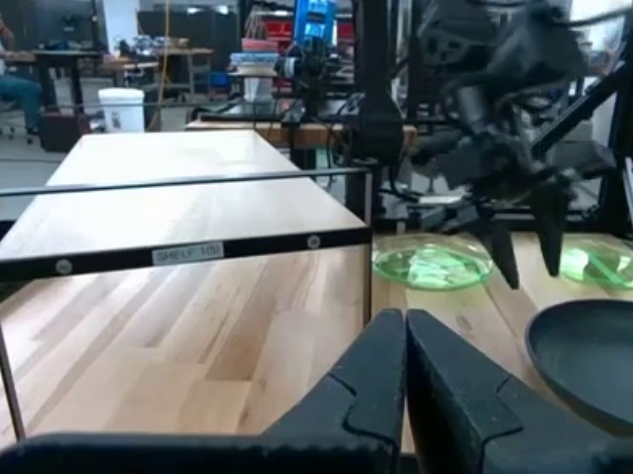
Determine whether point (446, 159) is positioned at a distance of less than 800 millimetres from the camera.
yes
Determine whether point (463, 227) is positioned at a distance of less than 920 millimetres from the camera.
yes
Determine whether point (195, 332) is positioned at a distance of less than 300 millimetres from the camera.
no
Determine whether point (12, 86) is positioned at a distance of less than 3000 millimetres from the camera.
no
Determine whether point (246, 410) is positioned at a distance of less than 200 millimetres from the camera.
no
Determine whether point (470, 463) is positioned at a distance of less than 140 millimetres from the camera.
yes
